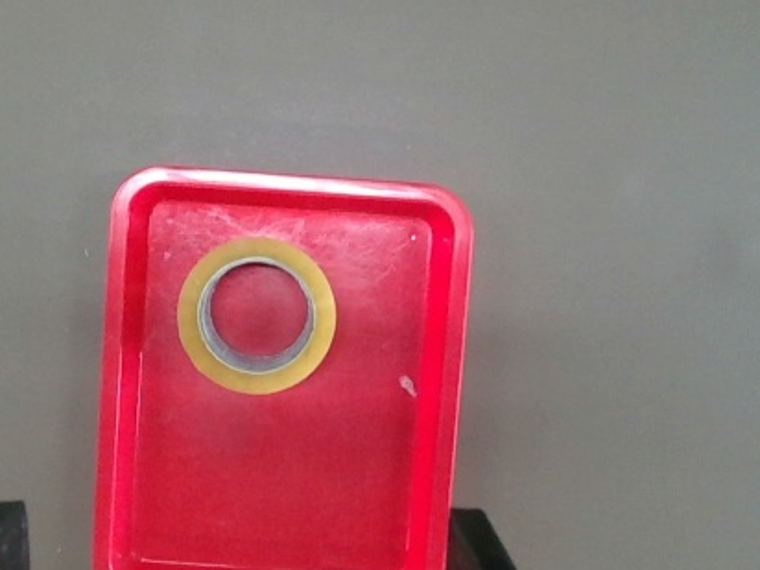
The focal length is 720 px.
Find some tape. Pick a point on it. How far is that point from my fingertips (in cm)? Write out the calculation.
Where the fingertips would meet: pixel (243, 525), depth ≈ 16.4 cm
Tape: pixel (251, 373), depth ≈ 50.4 cm
Forward = object depth − fingertip depth = 50.4 − 16.4 = 34.0 cm
Right of the fingertips ≈ -1.7 cm
Down from the fingertips ≈ 1.7 cm
Total distance = √(forward² + right² + down²) = √(34.0² + (-1.7)² + 1.7²) = 34.1 cm
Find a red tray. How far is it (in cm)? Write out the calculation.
Pixel: (292, 502)
Edges: (102, 385), (456, 407)
Apparent span = √((456 − 102)² + (407 − 385)²) = 355 px
True span ≈ 26.3 cm
Distance from the camera = focal length × true span / apparent span = 720 × 26.3 / 355 = 53.3 cm
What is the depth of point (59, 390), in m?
0.56
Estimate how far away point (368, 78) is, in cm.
54.5
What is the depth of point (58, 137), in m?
0.55
